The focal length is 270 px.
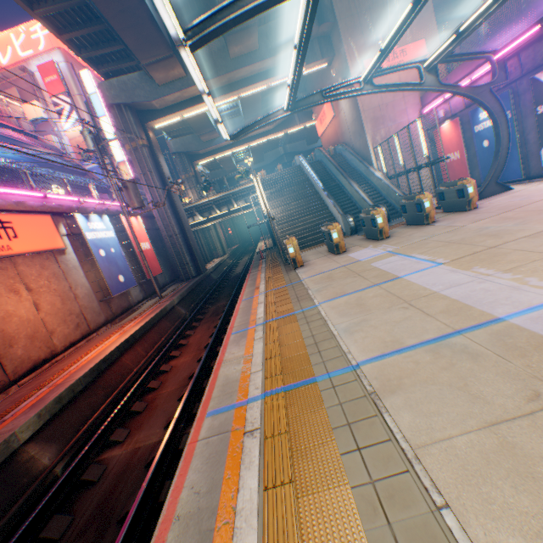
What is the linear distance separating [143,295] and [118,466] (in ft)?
45.0

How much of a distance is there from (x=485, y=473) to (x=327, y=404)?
1647 mm

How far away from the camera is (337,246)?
39.2 feet

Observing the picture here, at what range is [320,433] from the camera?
304 cm

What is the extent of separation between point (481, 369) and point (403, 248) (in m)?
6.98

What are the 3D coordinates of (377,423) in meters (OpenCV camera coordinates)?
(1.14, 1.64, 2.92)

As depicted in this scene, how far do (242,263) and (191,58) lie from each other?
2613cm

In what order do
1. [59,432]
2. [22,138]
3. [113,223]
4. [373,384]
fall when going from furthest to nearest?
[22,138], [113,223], [59,432], [373,384]

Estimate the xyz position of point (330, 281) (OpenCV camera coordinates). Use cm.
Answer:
(185, 31, 852)

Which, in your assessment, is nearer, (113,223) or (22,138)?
(113,223)

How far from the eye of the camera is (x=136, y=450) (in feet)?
18.9

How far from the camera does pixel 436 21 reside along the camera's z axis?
67.5 feet

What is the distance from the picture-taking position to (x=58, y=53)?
38.9 metres

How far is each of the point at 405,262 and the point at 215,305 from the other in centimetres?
1104

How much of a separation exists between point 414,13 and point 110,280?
52.7 ft

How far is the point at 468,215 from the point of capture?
10.9 meters

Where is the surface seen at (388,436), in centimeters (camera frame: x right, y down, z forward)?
(117, 166, 273)

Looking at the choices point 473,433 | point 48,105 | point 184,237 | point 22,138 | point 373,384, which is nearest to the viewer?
point 473,433

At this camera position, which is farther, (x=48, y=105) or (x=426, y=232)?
(x=48, y=105)

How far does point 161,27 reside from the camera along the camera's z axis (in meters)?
15.0

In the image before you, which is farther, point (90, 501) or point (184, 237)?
point (184, 237)

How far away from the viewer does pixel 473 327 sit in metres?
3.91

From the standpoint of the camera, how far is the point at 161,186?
21.3 metres
